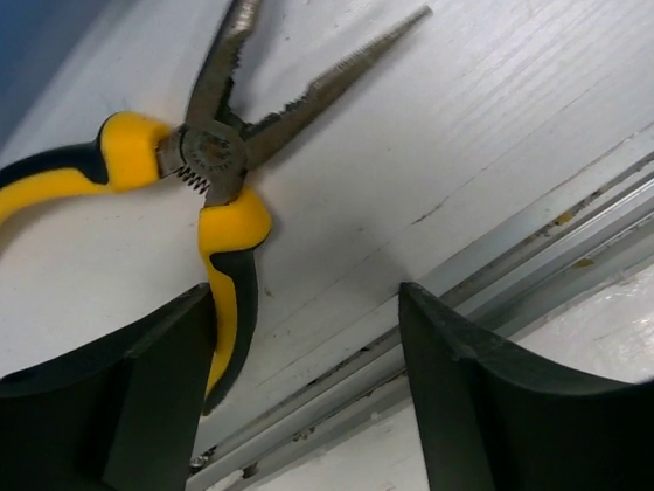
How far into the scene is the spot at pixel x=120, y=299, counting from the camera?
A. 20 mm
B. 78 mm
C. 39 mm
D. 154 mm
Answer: D. 154 mm
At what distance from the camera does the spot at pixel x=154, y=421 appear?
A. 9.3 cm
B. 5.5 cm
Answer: A. 9.3 cm
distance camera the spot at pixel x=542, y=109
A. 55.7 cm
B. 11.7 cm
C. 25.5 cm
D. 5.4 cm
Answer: B. 11.7 cm
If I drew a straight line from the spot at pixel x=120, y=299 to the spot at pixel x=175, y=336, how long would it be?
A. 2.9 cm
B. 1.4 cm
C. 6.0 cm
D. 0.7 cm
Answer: C. 6.0 cm
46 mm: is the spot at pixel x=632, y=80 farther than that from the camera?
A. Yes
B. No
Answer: A. Yes
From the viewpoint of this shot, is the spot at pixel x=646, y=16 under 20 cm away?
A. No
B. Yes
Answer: B. Yes
